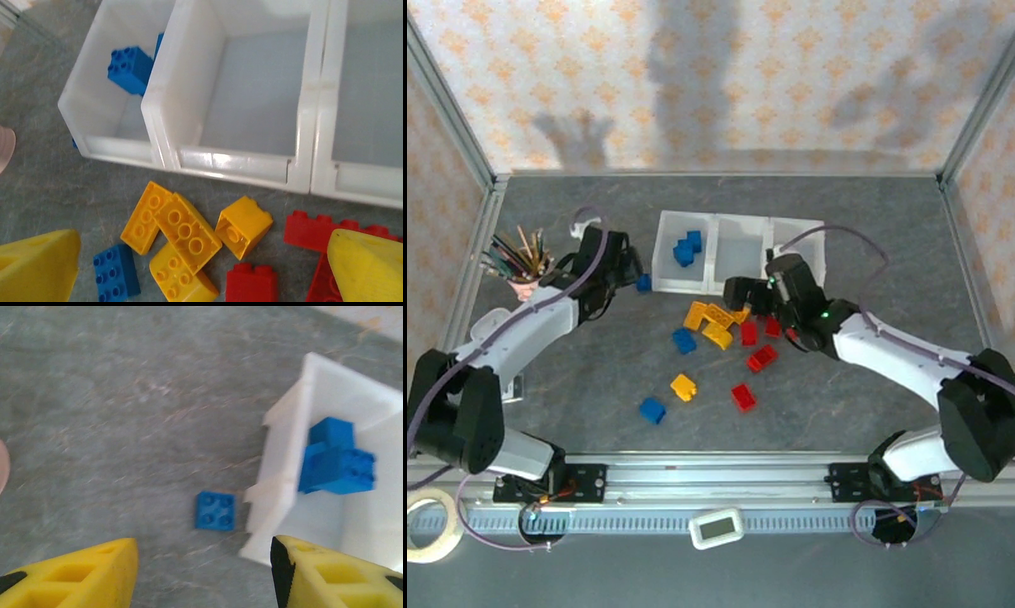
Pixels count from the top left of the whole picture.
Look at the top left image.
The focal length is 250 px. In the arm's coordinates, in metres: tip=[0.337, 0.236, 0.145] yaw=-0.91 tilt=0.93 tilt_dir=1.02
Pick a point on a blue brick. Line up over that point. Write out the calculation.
Blue brick: at (116, 270)
Going straight down, the gripper lands at: (270, 246)
Error right in the picture ≈ -0.136 m
Error up in the picture ≈ -0.020 m
Picture right, in the arm's axes = (cos(yaw), sin(yaw)) = (cos(-0.91), sin(-0.91)) = (0.614, -0.790)
Picture up, in the arm's axes = (-sin(yaw), cos(yaw)) = (0.790, 0.614)
Move = error right × picture right + error up × picture up = -0.136 × (0.614, -0.790) + (-0.020) × (0.790, 0.614) = (-0.099, 0.095) m
New position = tip + move = (0.337, 0.236) + (-0.099, 0.095) = (0.238, 0.331) m
Length of the move = √((-0.099)² + 0.095²) = 0.137 m
Lined up before moving (within 0.02 m)? 0.137 ≥ 0.02, so no
